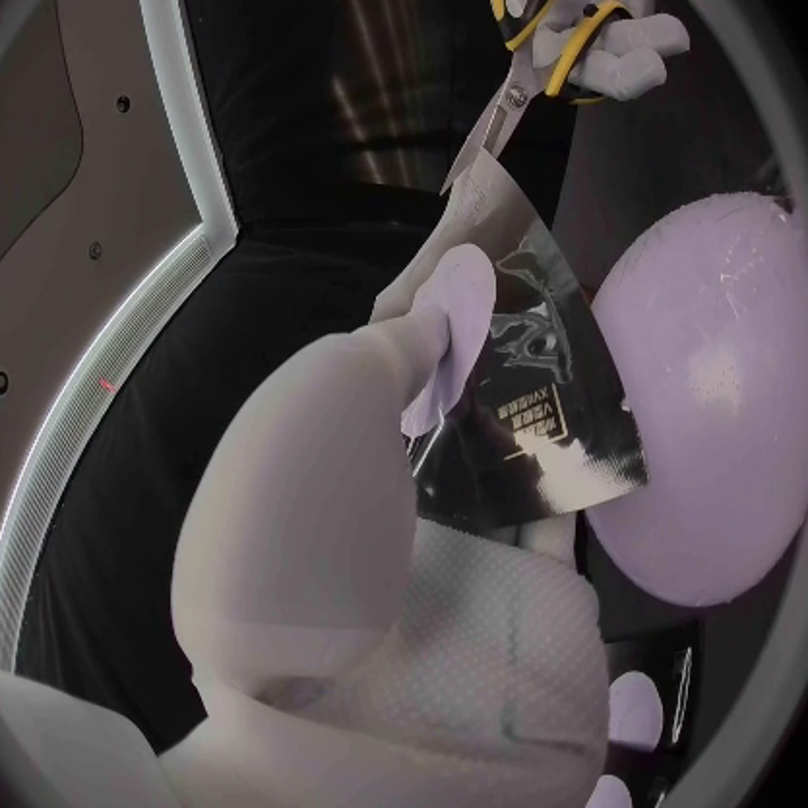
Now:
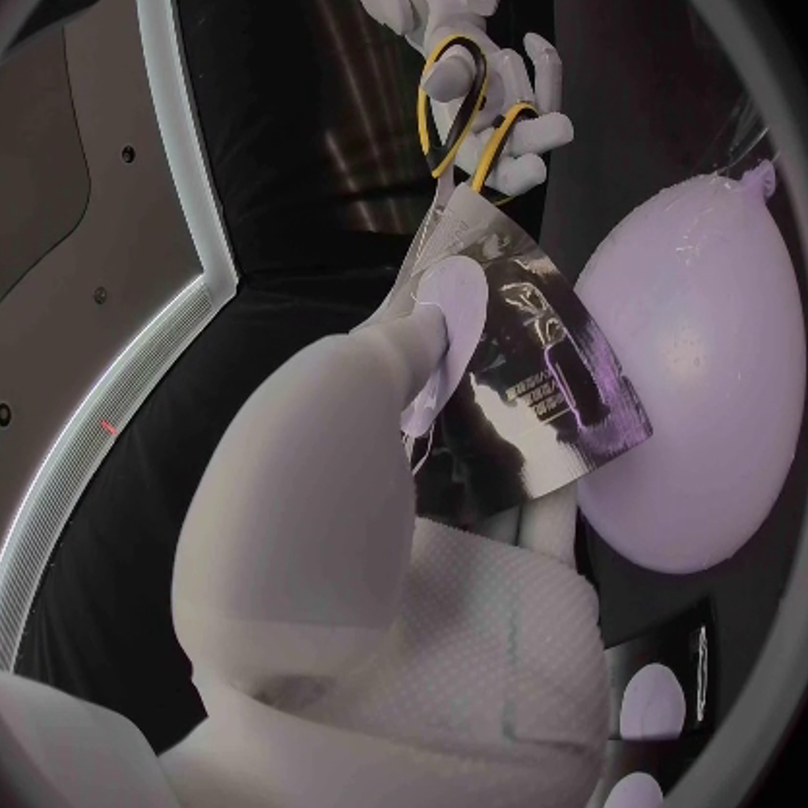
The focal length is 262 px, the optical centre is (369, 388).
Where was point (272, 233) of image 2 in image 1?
[274, 182]
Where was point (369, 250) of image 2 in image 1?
[375, 203]
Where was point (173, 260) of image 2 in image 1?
[171, 210]
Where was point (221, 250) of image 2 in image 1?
[221, 200]
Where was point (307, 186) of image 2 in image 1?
[311, 134]
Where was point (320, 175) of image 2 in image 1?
[326, 123]
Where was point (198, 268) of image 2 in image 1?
[197, 218]
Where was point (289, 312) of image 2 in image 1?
[290, 265]
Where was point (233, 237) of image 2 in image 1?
[233, 186]
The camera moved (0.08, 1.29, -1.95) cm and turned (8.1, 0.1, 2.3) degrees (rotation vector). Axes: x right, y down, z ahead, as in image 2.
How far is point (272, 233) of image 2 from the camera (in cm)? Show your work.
Match in image 1: (274, 182)
Lens distortion: too large to triangulate
Estimated depth ≈ 131.8 cm
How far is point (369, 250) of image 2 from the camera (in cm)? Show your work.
Match in image 1: (375, 203)
Lens distortion: too large to triangulate
Estimated depth ≈ 122.8 cm
